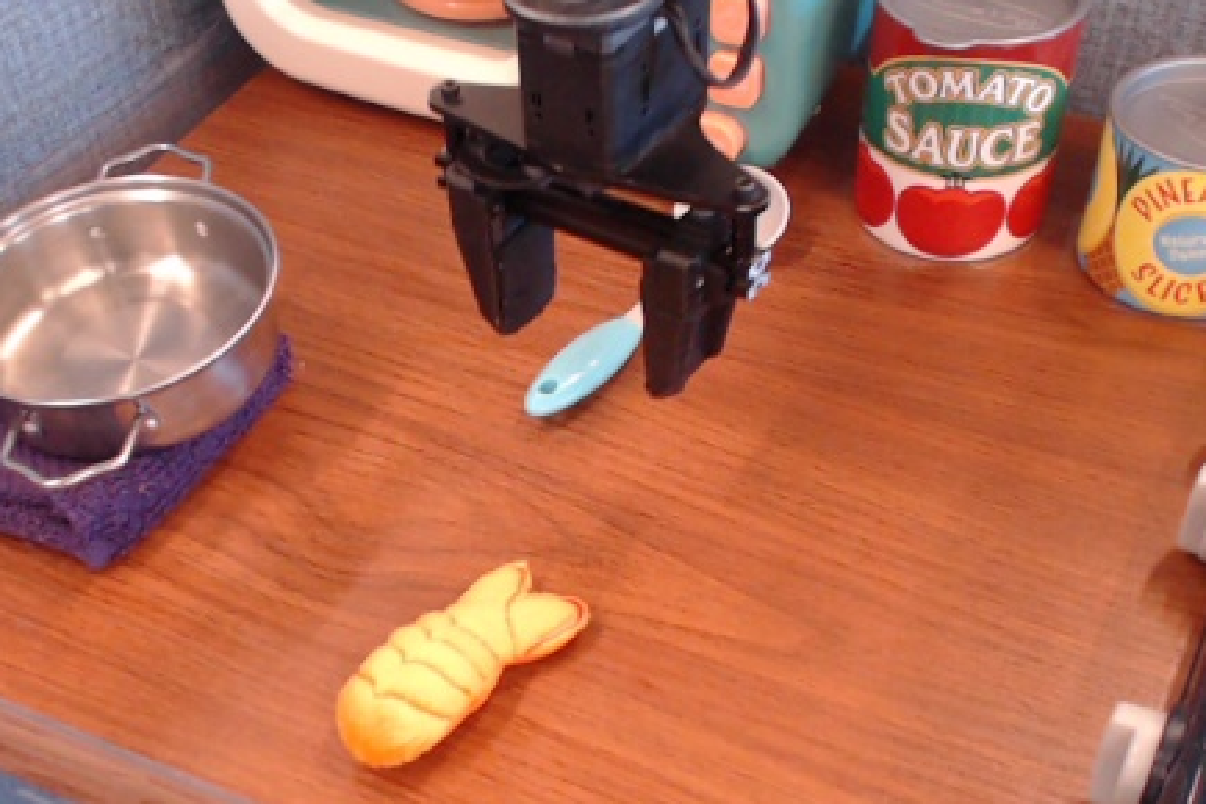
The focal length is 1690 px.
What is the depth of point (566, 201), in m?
0.446
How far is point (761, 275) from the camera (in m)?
0.432
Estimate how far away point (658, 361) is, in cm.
45.1
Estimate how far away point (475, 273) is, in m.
0.471
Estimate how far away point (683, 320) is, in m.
0.434
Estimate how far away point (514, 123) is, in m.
0.441
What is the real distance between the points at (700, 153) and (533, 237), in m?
0.068
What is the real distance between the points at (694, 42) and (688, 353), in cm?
7.9
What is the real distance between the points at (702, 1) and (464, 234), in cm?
9.0
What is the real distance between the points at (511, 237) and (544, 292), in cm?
2.6
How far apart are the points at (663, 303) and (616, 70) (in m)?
0.061
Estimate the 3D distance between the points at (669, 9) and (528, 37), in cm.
3.6
